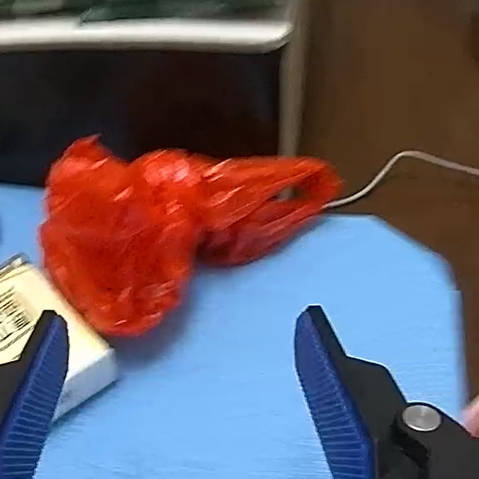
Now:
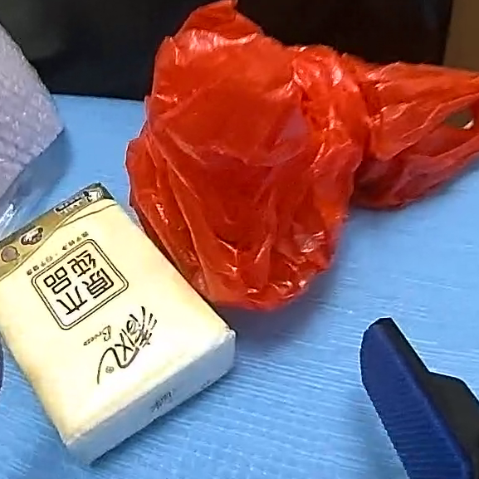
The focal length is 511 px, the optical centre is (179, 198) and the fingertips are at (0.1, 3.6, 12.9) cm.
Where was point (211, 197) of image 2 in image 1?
[89, 261]
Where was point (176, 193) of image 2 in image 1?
[69, 259]
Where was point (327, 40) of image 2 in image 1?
[186, 140]
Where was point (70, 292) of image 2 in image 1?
[1, 327]
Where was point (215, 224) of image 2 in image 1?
[94, 279]
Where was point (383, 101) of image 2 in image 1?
[217, 188]
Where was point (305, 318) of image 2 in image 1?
[165, 341]
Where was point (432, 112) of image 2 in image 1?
[257, 193]
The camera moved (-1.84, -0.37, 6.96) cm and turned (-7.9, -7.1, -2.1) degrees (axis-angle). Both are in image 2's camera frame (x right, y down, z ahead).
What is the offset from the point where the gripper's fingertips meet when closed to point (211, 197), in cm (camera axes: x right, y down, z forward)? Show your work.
Match in image 1: (89, 261)
Lens distortion: small
Without the rotation = (89, 261) rotated by (7.9, 7.1, 2.1) degrees = (153, 188)
Shift in x = 153 - 211 = -58 px
Pixels from centre = 153 - 179 = -26 px
Depth = (focal length · move right - pixels from centre · move ahead) / shift = (511 · (-1.84) - (-26) · 6.96) / (-58) = (-940.24 - (-180.96)) / (-58) = -759.28 / (-58) = 13.1 cm
Right of the camera = (x - centre x) · depth / focal length = (211 - 179) · 13.1 / 511 = 0.8 cm
Down from the camera = (y - centre y) · depth / focal length = (197 - 198) · 13.1 / 511 = 0.0 cm
Offset = (right, down, depth) - fingertips = (0.8, 0.0, 13.1) - (0.1, 3.6, 12.9) = (0.7, -3.6, 0.2) cm
Between the fingers? no
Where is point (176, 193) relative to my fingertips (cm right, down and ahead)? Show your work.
Match in image 1: (69, 259)
Lens distortion: too large to triangulate
Depth by eye ≈ 13.1 cm
Right of the camera = (x - centre x) · depth / focal length = (176 - 179) · 13.1 / 511 = -0.1 cm
Down from the camera = (y - centre y) · depth / focal length = (193 - 198) · 13.1 / 511 = -0.1 cm
Offset = (right, down, depth) - fingertips = (-0.1, -0.1, 13.1) - (0.1, 3.6, 12.9) = (-0.2, -3.7, 0.2) cm
Between the fingers? no
